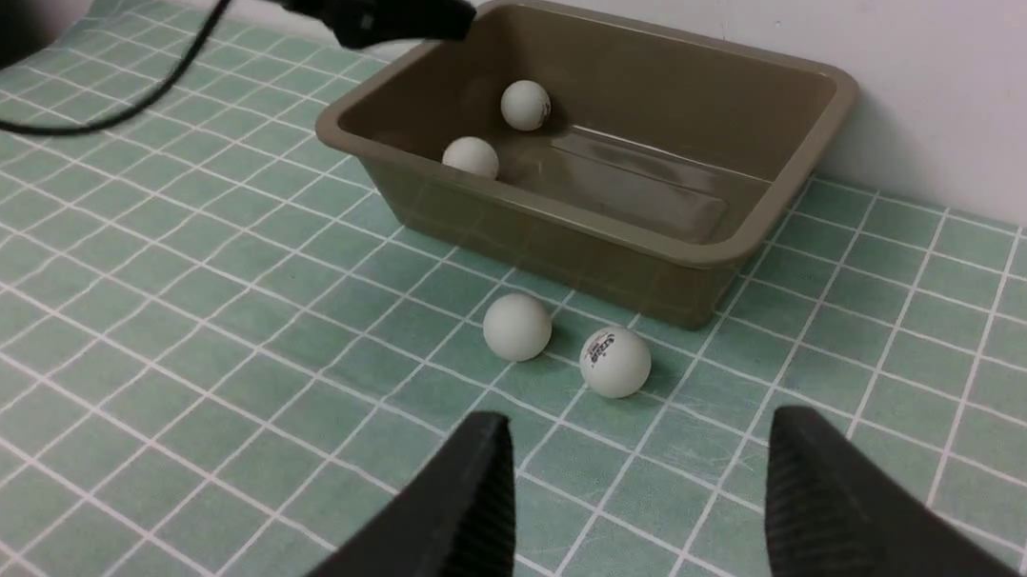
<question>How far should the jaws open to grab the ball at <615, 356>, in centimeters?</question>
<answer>4.0 centimeters</answer>
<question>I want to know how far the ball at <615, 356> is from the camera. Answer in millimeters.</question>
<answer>478 millimeters</answer>
